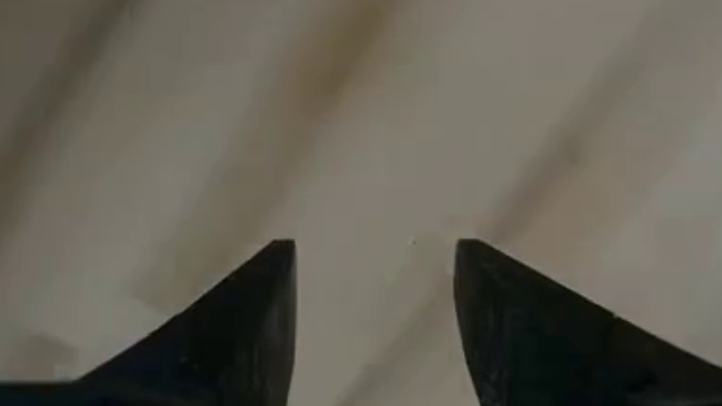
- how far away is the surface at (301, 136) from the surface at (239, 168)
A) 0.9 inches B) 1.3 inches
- A
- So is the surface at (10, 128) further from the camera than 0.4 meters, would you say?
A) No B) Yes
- A
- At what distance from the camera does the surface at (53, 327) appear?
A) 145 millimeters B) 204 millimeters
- B
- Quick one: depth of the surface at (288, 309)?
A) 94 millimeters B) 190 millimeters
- A
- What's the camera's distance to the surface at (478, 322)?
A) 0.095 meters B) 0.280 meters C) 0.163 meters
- A
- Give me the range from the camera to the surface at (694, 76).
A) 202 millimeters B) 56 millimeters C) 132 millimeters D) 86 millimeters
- A
